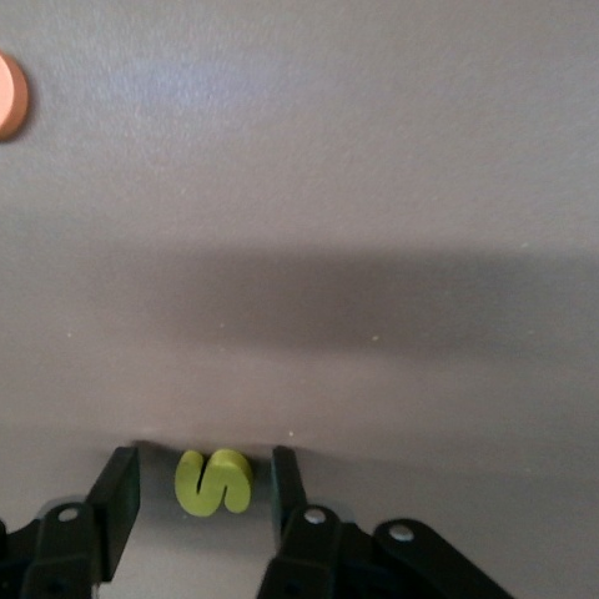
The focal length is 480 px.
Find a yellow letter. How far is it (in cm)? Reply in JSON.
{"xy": [228, 473], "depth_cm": 15.2}
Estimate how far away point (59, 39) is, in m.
0.137
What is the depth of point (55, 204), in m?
0.148
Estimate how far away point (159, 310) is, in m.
0.152
